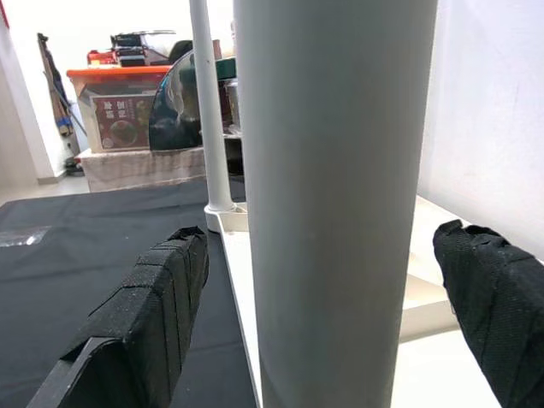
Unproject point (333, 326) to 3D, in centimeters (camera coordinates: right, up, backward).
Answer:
(1.3, -2.6, -7.4)

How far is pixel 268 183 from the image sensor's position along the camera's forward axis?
6.7 cm

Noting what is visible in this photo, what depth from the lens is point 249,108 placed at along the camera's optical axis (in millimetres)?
64

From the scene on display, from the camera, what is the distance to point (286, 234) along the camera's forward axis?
0.228ft

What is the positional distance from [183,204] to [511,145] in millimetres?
577

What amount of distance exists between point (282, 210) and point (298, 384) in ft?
0.145

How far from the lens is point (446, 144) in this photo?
58.2 cm

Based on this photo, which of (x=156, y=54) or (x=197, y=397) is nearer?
(x=197, y=397)

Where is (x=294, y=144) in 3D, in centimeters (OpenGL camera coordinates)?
(0.4, 1.0, -6.0)

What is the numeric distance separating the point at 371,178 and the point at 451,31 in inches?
24.53

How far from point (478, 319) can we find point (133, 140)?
52.20 inches

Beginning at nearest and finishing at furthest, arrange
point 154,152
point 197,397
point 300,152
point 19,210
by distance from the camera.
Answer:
1. point 300,152
2. point 197,397
3. point 19,210
4. point 154,152

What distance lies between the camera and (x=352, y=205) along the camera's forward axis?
0.206 feet

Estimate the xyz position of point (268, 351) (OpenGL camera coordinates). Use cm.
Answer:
(-0.1, -3.5, -8.3)

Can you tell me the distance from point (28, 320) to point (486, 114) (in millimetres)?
661

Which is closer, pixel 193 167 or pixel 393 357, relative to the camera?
pixel 393 357

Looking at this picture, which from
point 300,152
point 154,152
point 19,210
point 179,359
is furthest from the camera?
point 154,152

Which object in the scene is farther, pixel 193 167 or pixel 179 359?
pixel 193 167

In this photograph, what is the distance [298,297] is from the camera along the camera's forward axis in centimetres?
7.3

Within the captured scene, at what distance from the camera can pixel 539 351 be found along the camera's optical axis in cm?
6.4

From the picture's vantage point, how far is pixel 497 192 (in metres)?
0.495

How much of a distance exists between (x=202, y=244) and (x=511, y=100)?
0.520 meters

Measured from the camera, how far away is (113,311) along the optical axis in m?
0.065
